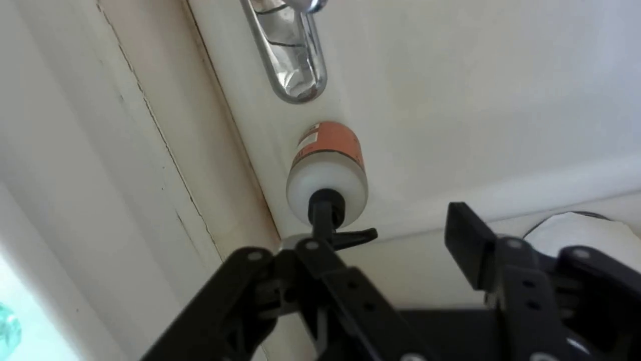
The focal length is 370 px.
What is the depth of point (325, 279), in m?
0.097
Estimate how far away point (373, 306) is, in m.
0.087
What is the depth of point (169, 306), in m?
0.265
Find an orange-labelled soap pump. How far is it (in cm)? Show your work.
Location: (328, 172)
Opposite edges: (290, 170), (366, 176)
Size in the image = √((366 − 290)² + (176 − 170)²) = 76 px
Real size ≈ 6.0 cm
Distance = focal length × real size ÷ size in the image = 370 × 6.0 ÷ 76 = 29.2 cm
